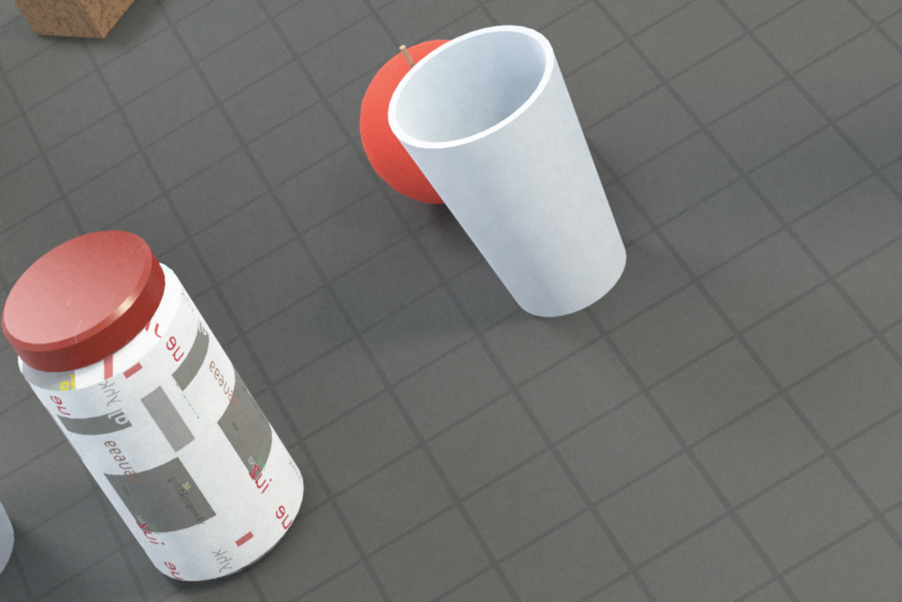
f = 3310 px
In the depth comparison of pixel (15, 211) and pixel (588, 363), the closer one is pixel (588, 363).
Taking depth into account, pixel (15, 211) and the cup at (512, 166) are 0.35 meters apart.
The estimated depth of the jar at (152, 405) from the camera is 1.21 meters.
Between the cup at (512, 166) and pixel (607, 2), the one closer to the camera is the cup at (512, 166).
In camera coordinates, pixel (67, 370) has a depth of 1.20 meters.
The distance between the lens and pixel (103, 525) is 1.32 meters.
